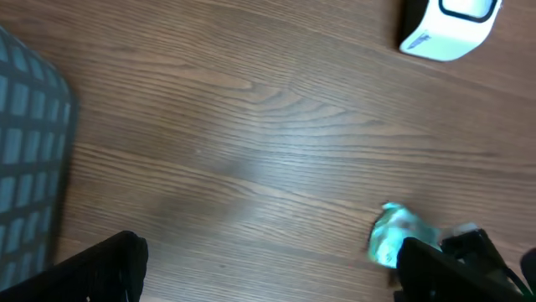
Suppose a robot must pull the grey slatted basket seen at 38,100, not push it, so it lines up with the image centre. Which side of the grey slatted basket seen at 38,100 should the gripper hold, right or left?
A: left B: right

B

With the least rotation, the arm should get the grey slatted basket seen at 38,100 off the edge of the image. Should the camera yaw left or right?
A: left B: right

B

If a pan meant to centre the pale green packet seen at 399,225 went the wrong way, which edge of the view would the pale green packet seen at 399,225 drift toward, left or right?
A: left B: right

B

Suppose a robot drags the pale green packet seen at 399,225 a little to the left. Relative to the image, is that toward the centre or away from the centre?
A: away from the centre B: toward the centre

B

